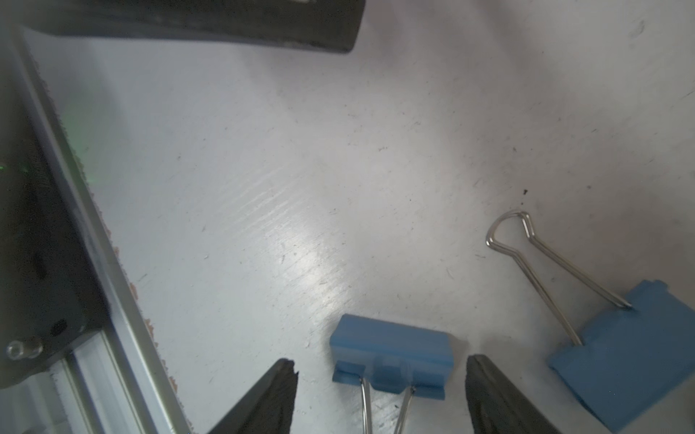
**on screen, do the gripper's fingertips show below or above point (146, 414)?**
The gripper's fingertips appear above point (146, 414) in the image.

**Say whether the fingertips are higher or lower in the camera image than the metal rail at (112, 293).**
The fingertips are lower in the camera image.

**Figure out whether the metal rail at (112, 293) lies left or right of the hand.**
Going by the photo, left.

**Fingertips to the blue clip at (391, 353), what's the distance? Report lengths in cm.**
The blue clip at (391, 353) is 0.8 centimetres away.

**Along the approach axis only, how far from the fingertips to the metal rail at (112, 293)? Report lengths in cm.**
About 3.9 centimetres.

